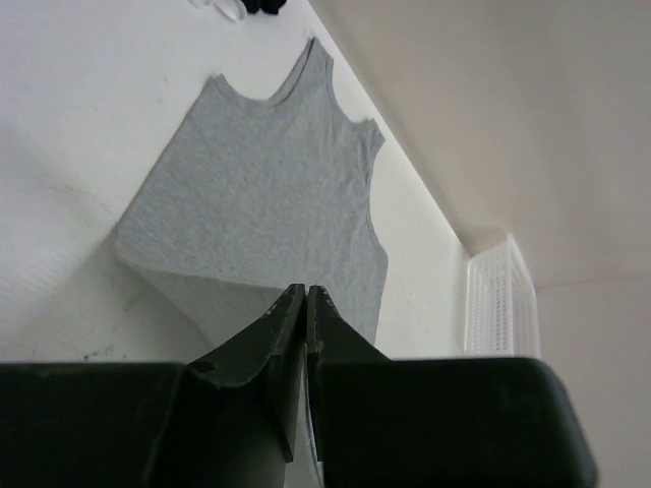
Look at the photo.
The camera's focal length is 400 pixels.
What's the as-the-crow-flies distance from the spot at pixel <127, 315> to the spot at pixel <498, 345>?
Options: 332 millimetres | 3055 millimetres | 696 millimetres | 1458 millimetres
696 millimetres
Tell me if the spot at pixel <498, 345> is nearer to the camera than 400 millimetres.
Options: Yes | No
No
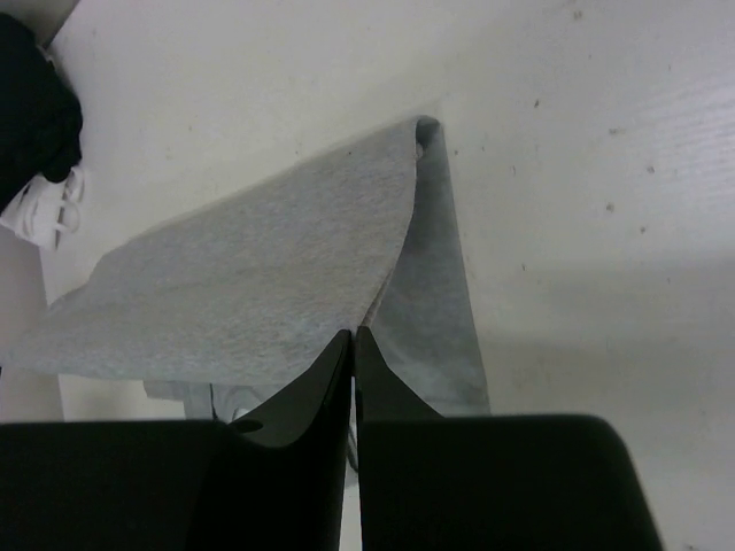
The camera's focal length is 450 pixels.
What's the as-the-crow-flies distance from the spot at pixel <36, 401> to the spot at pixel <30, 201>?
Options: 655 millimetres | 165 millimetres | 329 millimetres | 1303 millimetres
329 millimetres
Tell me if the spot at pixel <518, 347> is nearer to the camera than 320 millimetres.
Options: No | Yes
Yes
